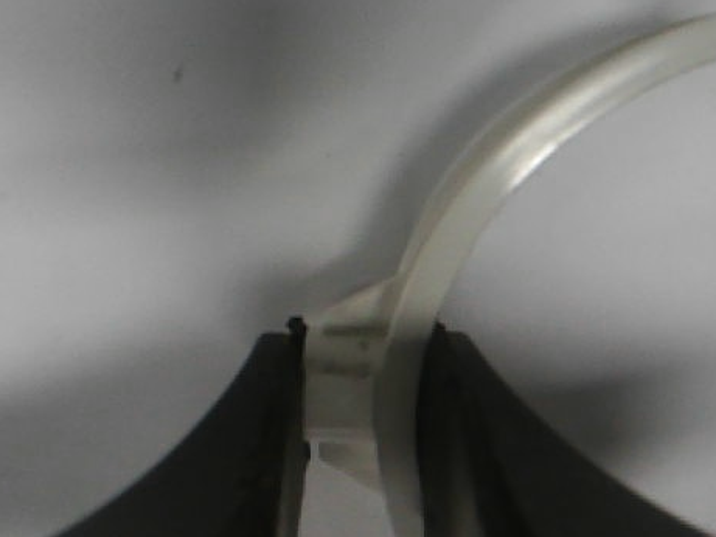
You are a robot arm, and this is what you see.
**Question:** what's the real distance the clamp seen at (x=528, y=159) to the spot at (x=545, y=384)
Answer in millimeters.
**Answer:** 57 millimeters

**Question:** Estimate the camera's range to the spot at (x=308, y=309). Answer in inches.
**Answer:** 5.5 inches

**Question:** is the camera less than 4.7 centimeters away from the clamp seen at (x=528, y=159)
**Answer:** nope

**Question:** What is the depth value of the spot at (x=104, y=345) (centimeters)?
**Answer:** 13.4 centimeters

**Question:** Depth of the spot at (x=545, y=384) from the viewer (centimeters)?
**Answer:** 15.5 centimeters

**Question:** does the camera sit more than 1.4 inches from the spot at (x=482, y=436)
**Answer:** yep

